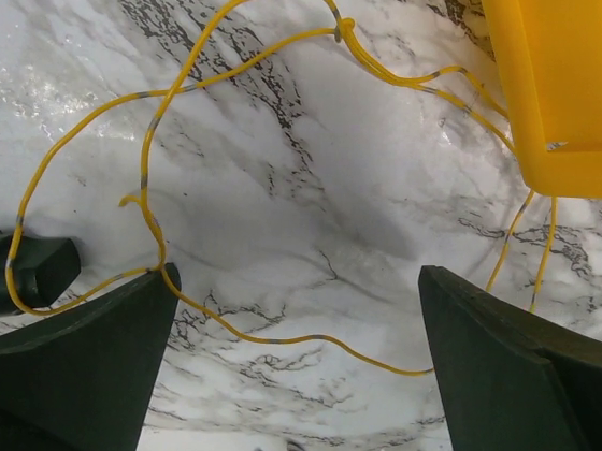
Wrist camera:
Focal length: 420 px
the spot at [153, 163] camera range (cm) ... 13.7
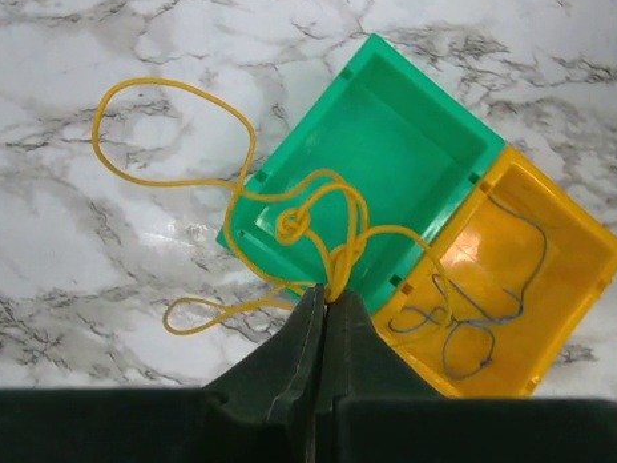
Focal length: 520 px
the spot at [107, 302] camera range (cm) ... 42.1
